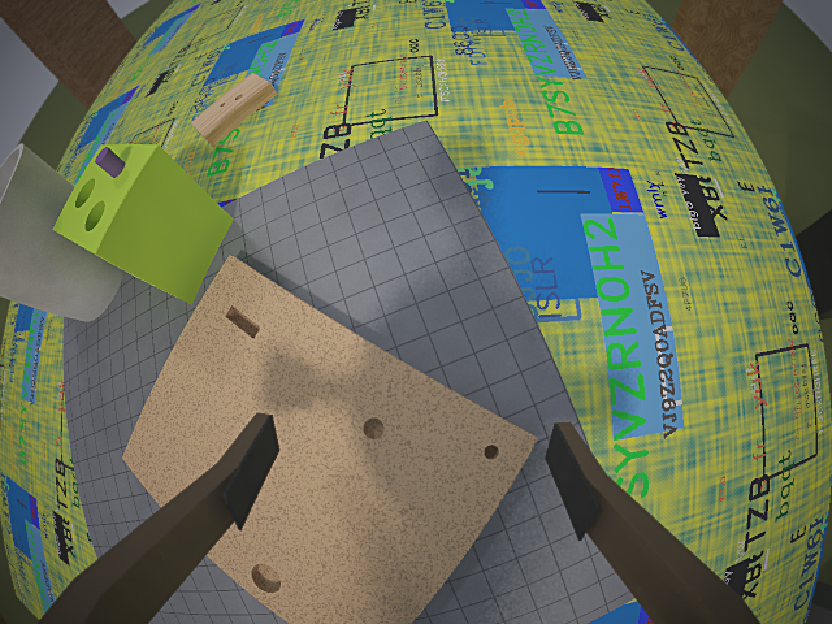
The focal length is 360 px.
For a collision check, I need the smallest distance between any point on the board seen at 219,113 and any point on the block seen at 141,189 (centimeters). 5
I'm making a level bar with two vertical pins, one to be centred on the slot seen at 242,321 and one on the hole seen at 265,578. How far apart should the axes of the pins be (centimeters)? 12
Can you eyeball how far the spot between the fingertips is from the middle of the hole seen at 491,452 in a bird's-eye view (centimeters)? 3
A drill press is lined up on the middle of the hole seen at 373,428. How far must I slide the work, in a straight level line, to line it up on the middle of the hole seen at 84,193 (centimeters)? 18
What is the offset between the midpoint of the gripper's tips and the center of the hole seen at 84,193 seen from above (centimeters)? 20
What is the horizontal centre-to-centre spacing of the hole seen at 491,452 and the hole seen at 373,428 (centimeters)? 5
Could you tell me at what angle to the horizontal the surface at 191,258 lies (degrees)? 90
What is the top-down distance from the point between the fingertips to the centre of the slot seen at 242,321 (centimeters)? 10
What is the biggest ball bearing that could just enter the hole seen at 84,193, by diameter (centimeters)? 2
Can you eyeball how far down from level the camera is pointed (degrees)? 72
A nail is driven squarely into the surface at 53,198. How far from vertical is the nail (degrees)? 88
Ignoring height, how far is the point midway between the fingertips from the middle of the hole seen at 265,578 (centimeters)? 10
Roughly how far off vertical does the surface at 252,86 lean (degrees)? 89
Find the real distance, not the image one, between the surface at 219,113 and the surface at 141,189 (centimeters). 13
